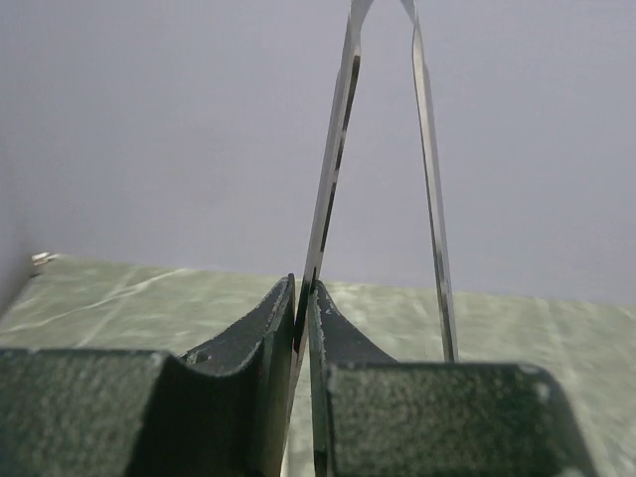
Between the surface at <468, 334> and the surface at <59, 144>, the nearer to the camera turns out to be the surface at <59, 144>.
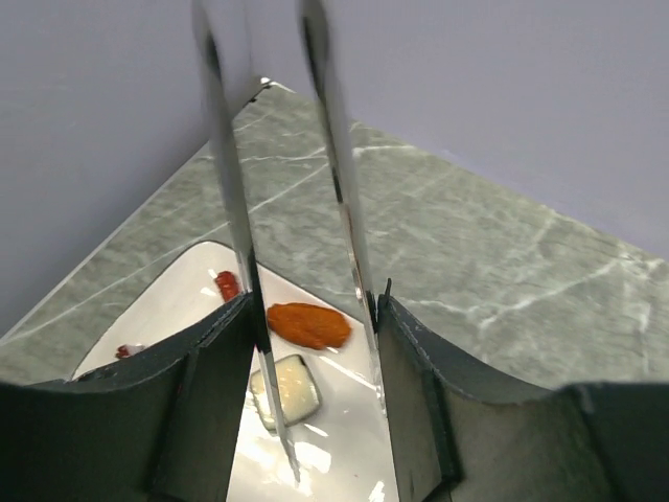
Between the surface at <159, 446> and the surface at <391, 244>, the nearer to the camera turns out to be the surface at <159, 446>.
